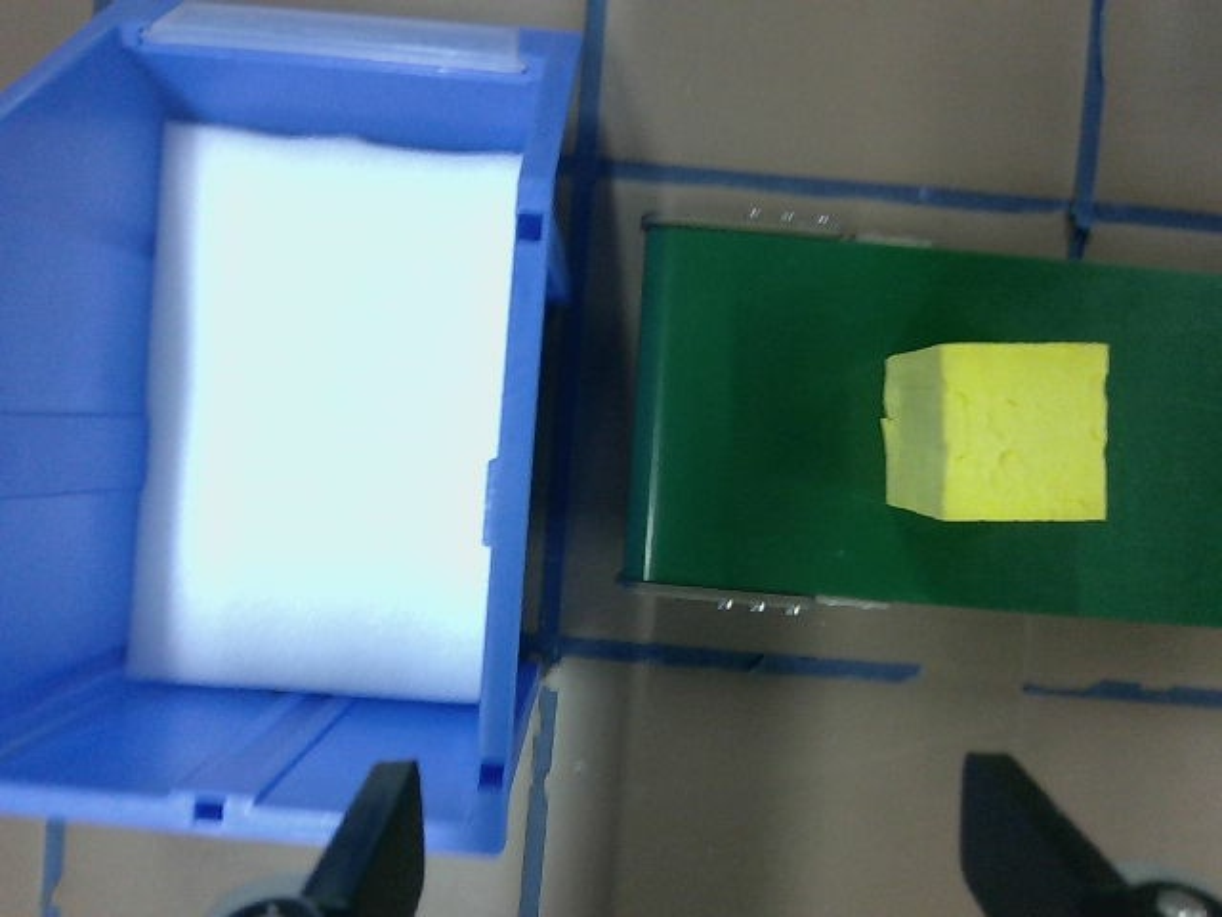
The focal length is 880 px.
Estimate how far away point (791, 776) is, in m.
0.444
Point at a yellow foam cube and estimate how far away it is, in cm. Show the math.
Position in the image: (997, 430)
Endpoints: (883, 432), (1106, 432)
Size in pixels = 1106 - 883 = 223 px
Real size ~ 8.3 cm
Depth = focal length * real size / size in pixels = 880 * 8.3 / 223 = 32.8 cm
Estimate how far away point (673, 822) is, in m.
0.445
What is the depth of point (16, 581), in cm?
33.2
